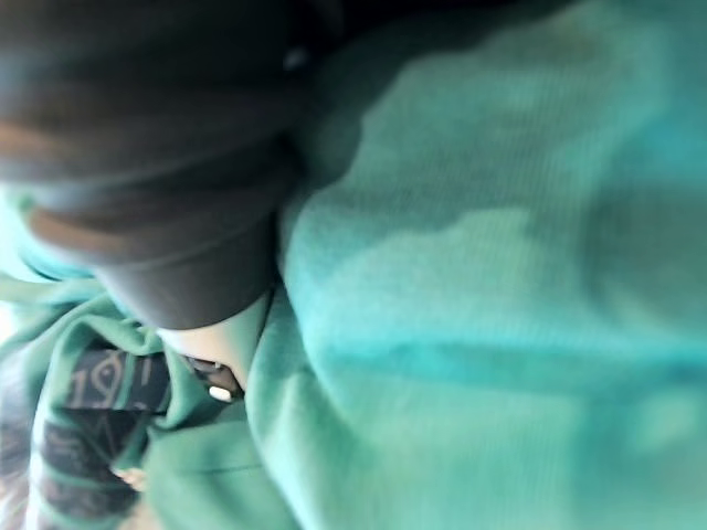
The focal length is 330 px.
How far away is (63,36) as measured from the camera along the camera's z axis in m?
0.063

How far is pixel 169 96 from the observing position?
0.080m

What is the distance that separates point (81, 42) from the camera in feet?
0.213

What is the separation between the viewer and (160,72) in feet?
0.252

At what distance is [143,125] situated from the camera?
80 mm

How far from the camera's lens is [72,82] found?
0.232 feet

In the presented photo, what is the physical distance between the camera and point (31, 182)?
77 millimetres

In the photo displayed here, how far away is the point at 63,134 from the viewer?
0.253ft

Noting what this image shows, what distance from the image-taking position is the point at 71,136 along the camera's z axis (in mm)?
78
